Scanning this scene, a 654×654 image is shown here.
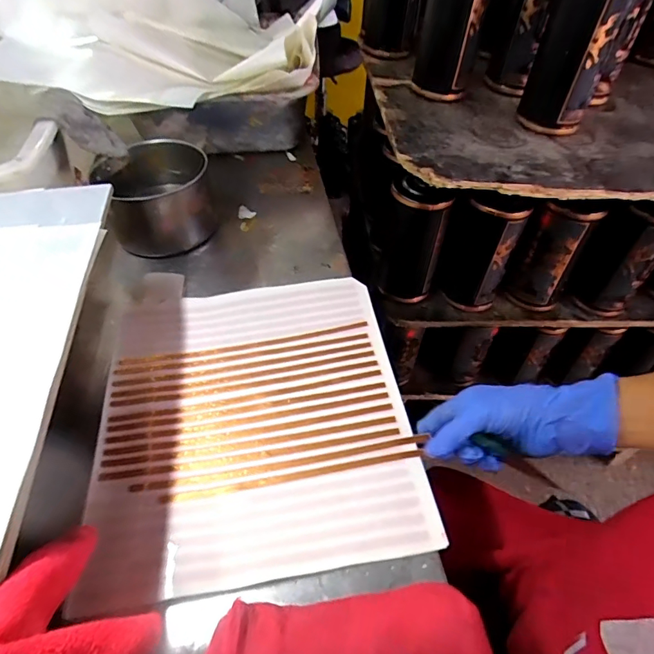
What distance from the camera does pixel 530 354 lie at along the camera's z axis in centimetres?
74.0

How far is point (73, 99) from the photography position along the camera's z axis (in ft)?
1.950

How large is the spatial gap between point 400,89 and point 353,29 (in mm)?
1582

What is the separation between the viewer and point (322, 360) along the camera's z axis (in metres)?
0.459

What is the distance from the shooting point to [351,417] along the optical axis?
0.414m

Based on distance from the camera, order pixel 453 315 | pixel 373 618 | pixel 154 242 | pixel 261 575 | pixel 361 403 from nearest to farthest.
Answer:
pixel 373 618, pixel 261 575, pixel 361 403, pixel 154 242, pixel 453 315

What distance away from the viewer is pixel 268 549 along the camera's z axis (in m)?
0.339

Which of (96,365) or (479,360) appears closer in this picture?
(96,365)

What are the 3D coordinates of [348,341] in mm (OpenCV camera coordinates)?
(22, 15, 474)

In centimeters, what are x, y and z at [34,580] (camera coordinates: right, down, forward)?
(-14.6, 12.7, 22.8)

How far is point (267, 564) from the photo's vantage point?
332 mm

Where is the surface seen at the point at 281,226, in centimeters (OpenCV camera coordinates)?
(-6.1, -13.5, 61.4)

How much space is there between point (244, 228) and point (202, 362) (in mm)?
231

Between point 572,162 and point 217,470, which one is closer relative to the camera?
point 217,470

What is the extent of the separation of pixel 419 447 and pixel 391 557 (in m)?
0.093

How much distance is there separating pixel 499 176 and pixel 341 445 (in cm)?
33.8

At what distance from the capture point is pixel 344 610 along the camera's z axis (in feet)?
0.927

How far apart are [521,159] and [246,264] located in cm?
34.9

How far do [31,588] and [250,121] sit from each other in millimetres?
656

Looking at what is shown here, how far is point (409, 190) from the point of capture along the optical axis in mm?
560

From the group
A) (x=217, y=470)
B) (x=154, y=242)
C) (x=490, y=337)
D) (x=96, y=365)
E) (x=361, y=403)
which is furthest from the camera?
(x=490, y=337)

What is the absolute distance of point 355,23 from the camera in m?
1.921
